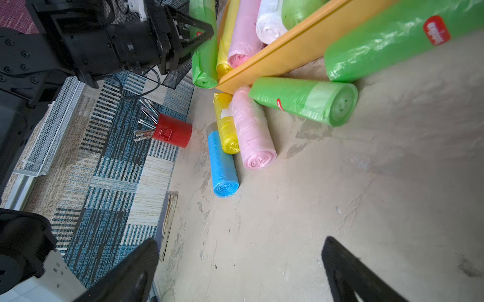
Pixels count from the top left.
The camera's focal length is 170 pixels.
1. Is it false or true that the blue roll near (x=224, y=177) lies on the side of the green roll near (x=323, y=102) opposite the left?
false
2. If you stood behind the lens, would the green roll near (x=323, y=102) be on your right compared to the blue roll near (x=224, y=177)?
yes
